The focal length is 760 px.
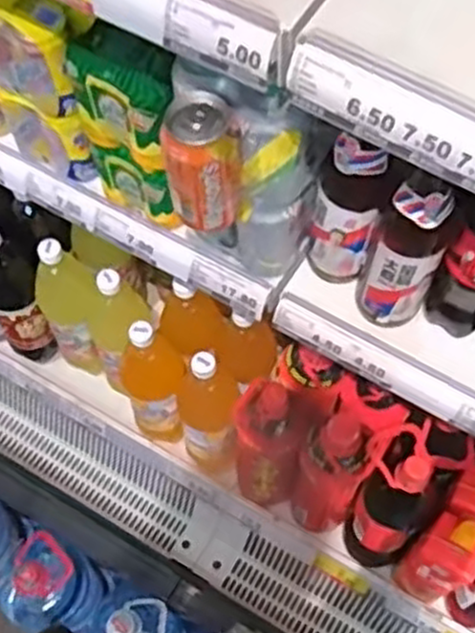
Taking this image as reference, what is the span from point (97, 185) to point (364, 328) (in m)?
0.34

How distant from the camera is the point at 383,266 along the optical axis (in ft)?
2.38

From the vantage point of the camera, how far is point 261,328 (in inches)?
40.00

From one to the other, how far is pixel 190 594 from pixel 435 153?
0.91m

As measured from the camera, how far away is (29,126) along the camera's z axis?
0.88 m

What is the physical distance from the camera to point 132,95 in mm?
727

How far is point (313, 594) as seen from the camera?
3.710 ft

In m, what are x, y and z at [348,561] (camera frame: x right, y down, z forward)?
(0.164, 0.362, 1.078)

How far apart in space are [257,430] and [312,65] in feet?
1.61

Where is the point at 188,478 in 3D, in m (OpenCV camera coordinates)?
(-0.076, 0.254, 1.156)

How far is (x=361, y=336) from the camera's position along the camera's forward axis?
81.6 cm

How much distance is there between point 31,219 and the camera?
3.644 ft

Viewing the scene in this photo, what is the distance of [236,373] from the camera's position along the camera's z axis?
1011 mm

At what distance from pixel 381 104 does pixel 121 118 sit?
304 mm

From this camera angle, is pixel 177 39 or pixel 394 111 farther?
pixel 177 39

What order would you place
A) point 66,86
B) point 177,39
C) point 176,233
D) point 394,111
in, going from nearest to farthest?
1. point 394,111
2. point 177,39
3. point 66,86
4. point 176,233

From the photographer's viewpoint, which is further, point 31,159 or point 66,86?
point 31,159

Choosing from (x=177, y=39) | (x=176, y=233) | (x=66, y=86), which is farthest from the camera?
(x=176, y=233)

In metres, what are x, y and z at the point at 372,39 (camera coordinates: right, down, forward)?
(0.091, -0.181, 0.555)

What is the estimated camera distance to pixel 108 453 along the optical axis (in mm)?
1252

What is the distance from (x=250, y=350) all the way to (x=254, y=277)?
7.37 inches

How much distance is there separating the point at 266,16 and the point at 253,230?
23.8 cm
